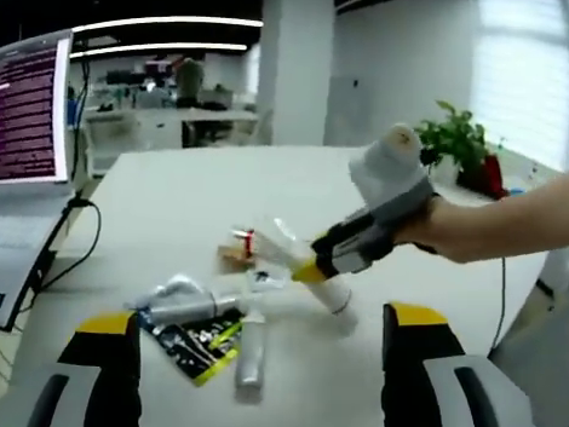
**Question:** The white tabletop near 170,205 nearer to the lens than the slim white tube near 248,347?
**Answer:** No

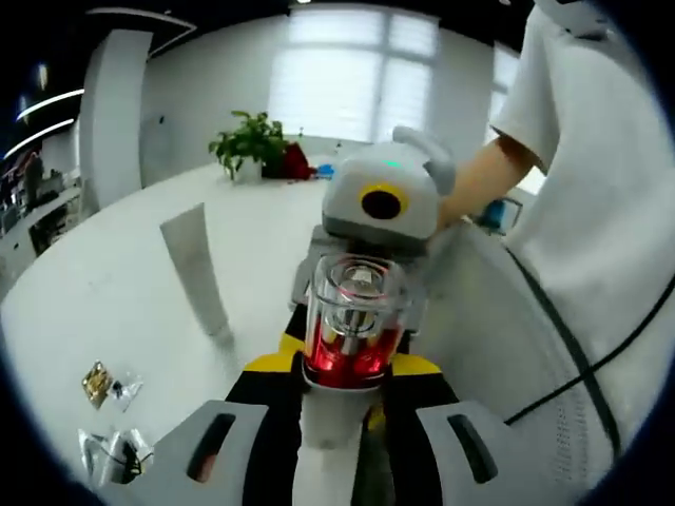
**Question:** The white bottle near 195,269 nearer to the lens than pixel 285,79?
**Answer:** Yes

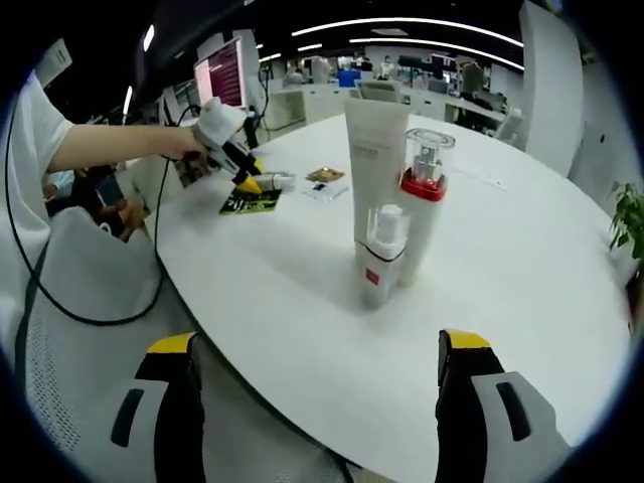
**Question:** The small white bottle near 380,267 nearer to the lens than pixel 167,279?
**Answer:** Yes

